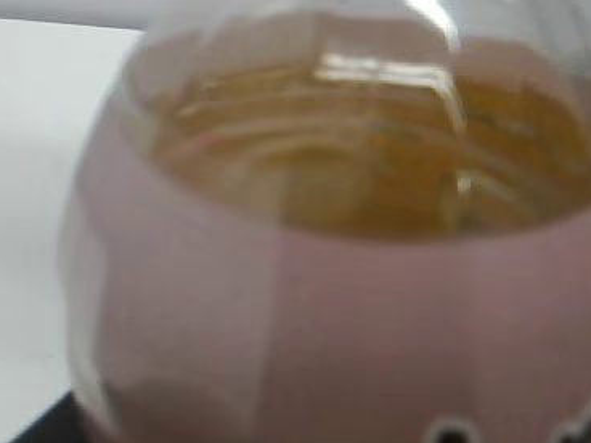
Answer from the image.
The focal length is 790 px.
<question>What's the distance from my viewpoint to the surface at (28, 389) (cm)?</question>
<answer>28.6</answer>
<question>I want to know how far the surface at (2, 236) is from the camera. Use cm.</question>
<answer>36.4</answer>
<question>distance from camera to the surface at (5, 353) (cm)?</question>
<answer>30.0</answer>
